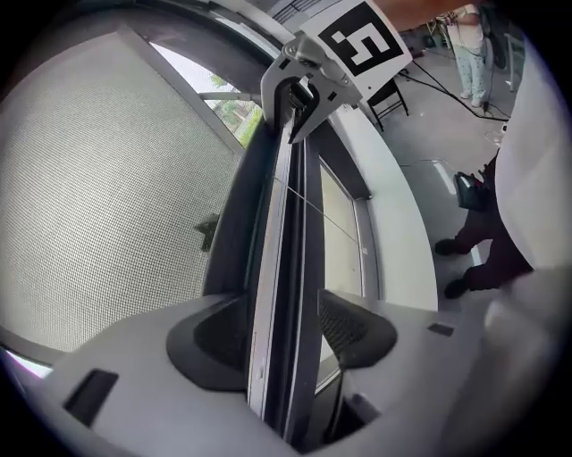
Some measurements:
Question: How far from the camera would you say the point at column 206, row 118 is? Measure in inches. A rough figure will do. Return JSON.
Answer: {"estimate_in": 15}

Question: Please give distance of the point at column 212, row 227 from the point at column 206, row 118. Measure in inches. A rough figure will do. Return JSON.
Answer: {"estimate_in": 17}

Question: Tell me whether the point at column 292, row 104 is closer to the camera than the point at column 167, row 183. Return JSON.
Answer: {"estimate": false}

